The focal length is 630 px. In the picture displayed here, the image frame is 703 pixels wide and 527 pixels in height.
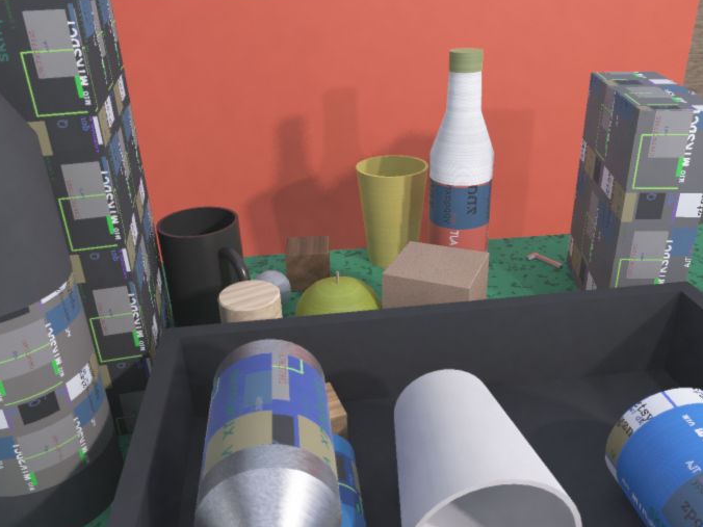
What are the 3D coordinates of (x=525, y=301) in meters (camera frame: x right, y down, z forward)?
(0.130, 0.029, 0.468)

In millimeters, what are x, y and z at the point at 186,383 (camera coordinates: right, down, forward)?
(-118, 86, 453)

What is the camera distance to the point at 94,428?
0.38 m

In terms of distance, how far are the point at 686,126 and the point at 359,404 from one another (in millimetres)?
317

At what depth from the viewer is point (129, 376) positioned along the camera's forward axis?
444mm

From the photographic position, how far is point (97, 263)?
403mm

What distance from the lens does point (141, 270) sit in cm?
46.3

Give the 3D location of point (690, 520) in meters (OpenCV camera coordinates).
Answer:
(0.165, 0.125, 0.306)

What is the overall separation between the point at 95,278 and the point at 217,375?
111 millimetres

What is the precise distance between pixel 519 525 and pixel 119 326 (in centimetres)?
28.2

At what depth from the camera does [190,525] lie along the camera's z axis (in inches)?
15.14

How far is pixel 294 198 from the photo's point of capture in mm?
890

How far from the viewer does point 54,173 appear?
374 mm

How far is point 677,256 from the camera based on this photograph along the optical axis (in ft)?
1.65

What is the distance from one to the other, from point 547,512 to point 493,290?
0.32 metres

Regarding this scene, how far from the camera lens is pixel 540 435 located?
17.46 inches
